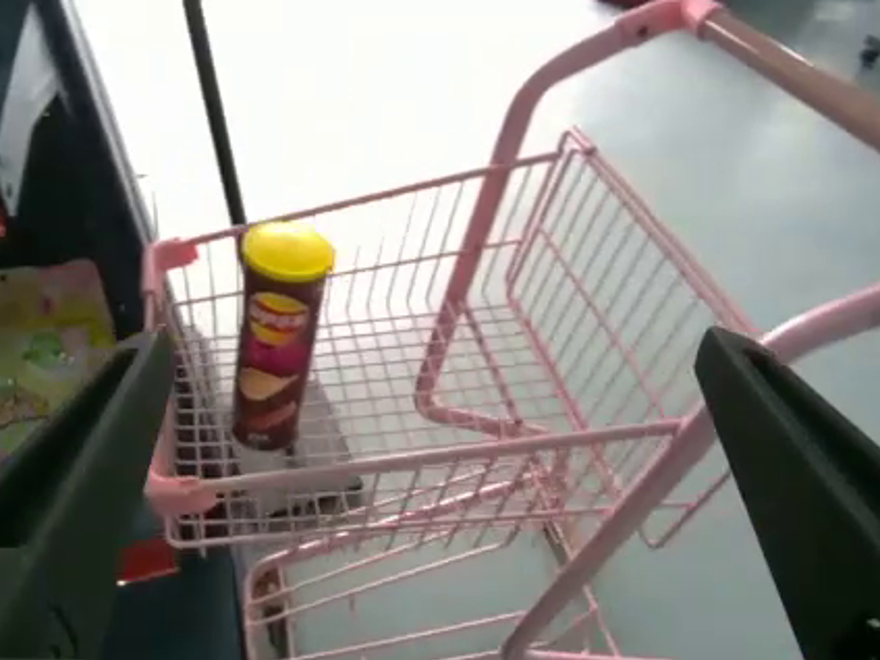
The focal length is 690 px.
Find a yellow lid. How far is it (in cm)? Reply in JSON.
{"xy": [287, 250], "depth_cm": 50.8}
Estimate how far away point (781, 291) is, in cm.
180.1
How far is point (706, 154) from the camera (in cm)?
222.6
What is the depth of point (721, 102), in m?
2.447
